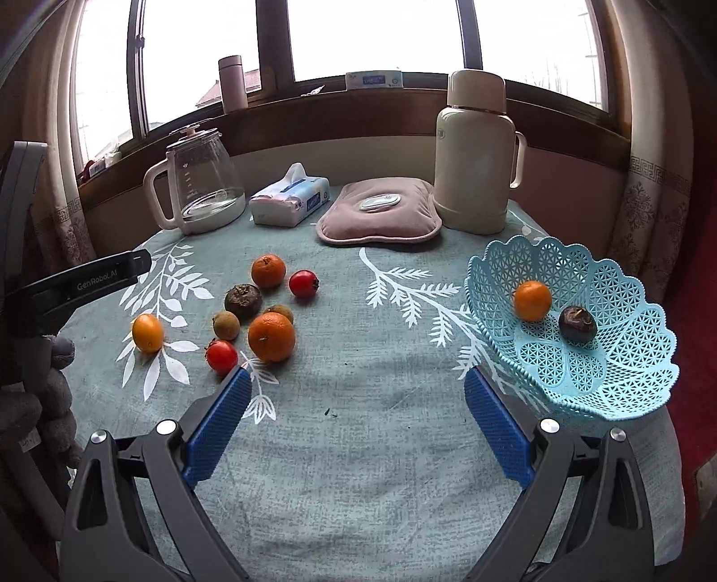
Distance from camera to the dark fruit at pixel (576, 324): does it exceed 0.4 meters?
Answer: nope
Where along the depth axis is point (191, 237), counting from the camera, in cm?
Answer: It's 44.8 centimeters away.
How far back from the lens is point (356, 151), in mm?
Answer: 568 millimeters, roughly.
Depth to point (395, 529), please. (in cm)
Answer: Depth: 10.8 centimeters.
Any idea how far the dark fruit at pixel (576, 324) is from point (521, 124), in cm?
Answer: 56.0 centimeters or so.
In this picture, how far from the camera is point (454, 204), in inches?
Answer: 14.6 inches or so.
